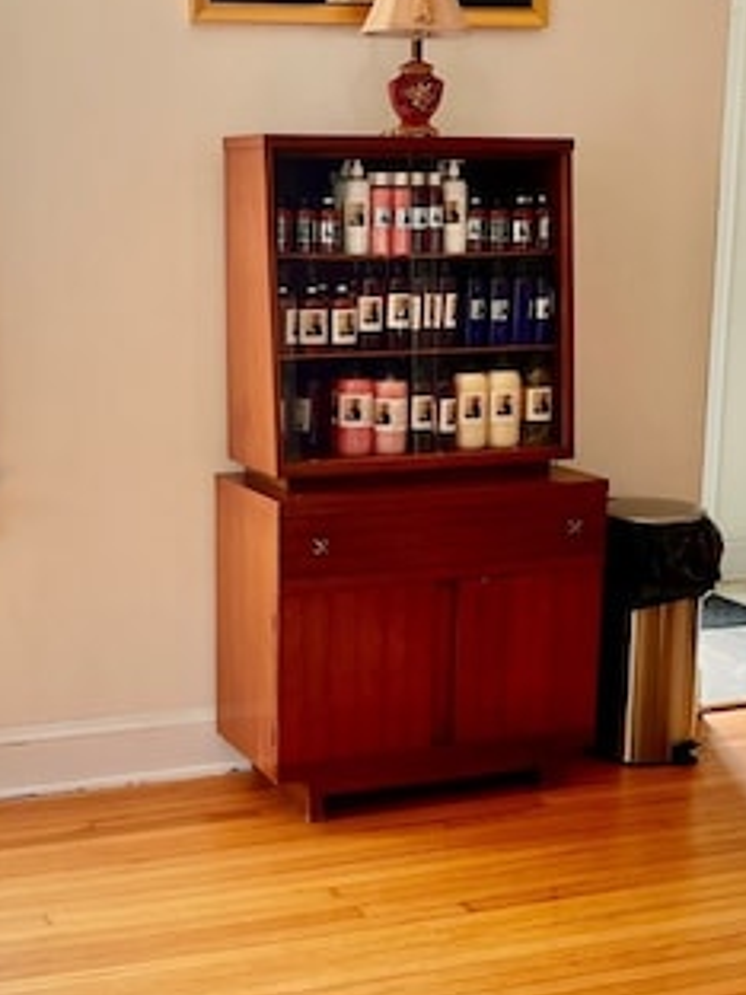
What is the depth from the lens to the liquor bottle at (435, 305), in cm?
423.0
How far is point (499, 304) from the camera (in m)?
4.297
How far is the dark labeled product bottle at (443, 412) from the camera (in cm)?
427.0
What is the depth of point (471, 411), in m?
4.293
